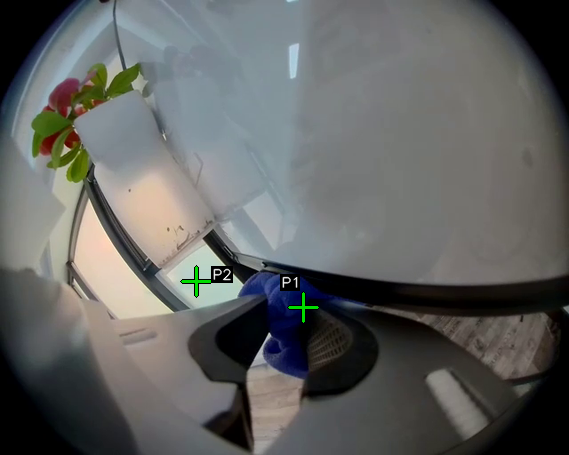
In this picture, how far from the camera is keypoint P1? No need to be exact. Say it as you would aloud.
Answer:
Seven centimetres
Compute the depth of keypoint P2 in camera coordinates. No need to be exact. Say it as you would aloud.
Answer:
Eighty-two centimetres
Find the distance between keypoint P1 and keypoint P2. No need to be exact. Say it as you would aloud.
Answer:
One hundred four centimetres
